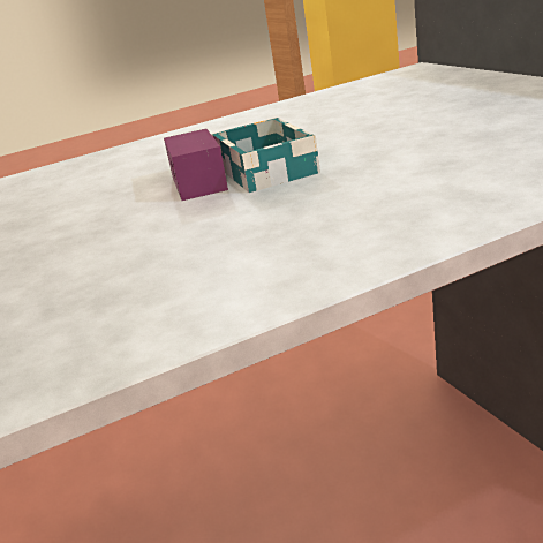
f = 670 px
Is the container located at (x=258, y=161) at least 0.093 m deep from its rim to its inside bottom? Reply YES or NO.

NO

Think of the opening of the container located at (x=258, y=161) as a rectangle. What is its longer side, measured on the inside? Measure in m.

0.129

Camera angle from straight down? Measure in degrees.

64

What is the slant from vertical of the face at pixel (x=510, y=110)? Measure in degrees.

90

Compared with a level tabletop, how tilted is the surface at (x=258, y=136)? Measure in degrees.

90

